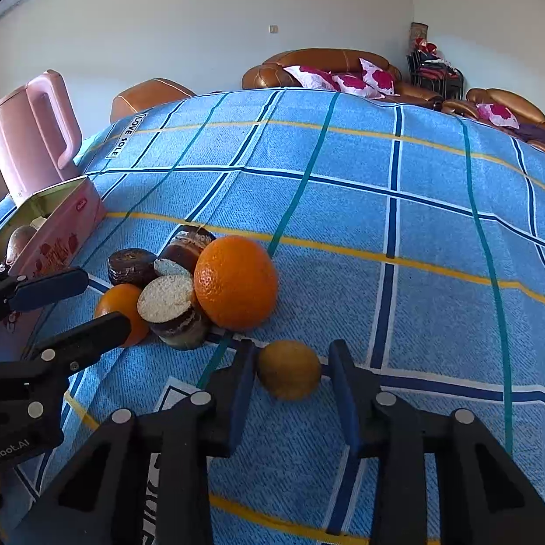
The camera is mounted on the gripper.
i wonder if the small yellow fruit at x=288, y=366 is wider than 10 millimetres
=> Yep
Could you work out the distance between the dark wrinkled fruit at x=127, y=265 and the small yellow fruit at x=288, y=366?
=> 113 millimetres
